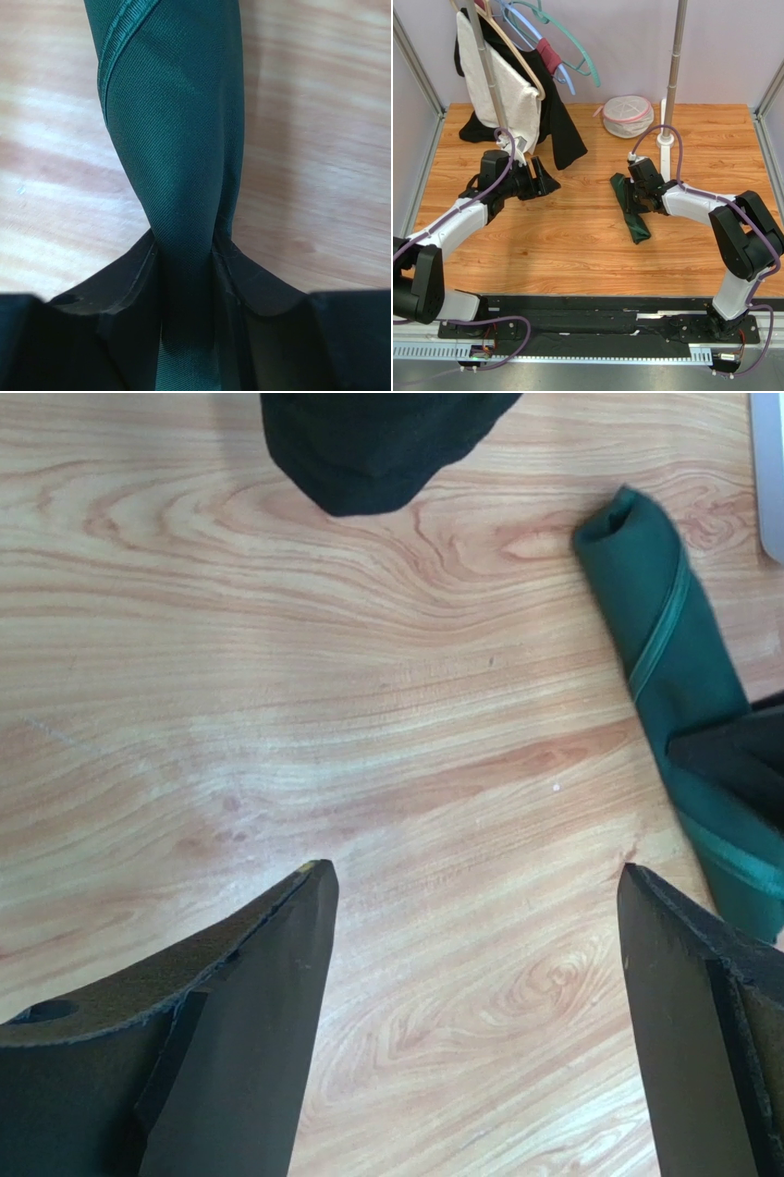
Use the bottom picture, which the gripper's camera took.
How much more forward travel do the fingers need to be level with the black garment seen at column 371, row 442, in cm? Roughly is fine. 7 centimetres
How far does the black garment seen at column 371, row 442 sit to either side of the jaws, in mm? left 24 millimetres
